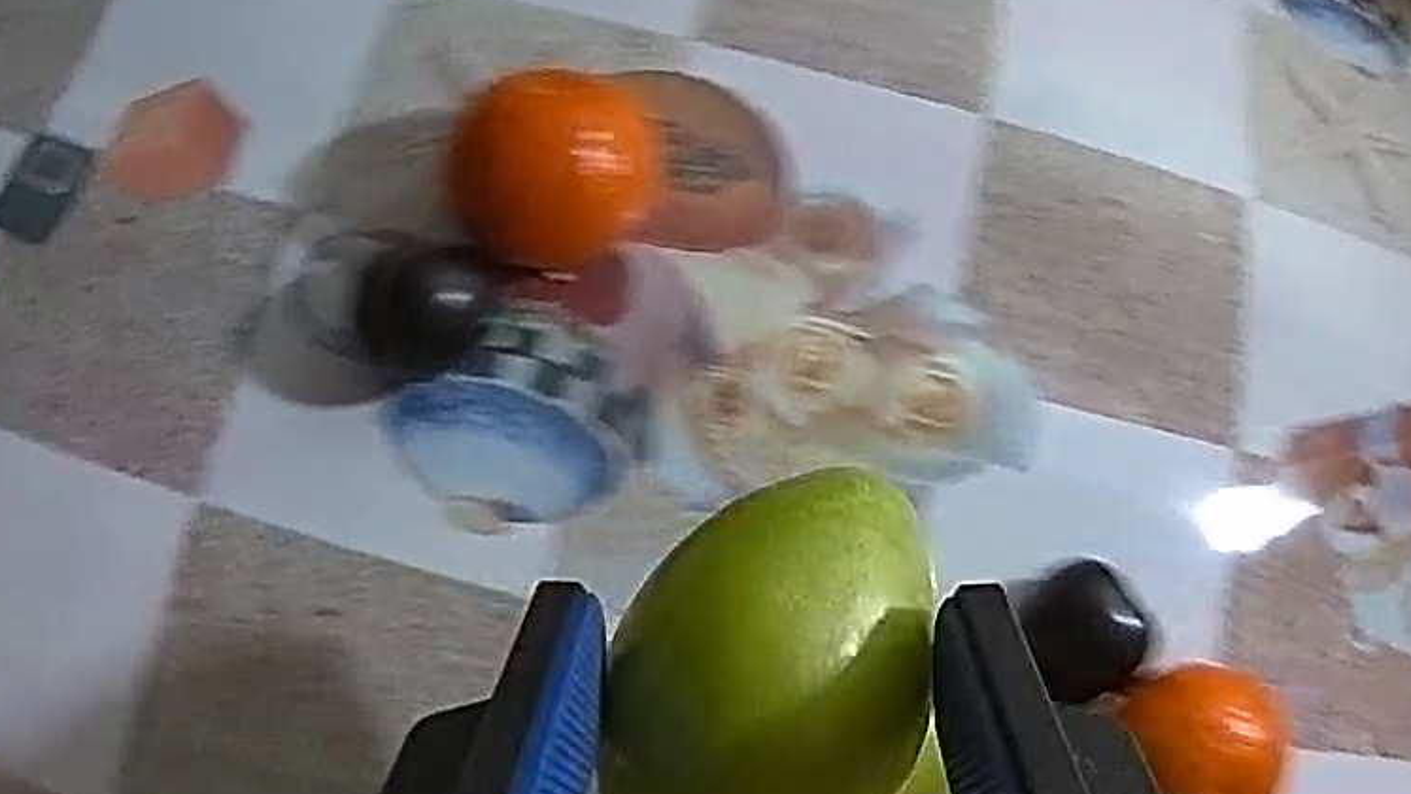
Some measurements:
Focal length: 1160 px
Suppose the gripper picks items starting from the bottom of the frame and working up. Which of the green fruit at (771, 672) or the orange at (550, 150) does it pick first?
The green fruit
If a card slides sideways across the lens and the green fruit at (771, 672) is still visible after the orange at (550, 150) is hidden, which side did the card come from, left or right?
Left
If the photo were rotated 180 degrees, which side of the orange at (550, 150) would the green fruit at (771, 672) be on, left or right?
Left
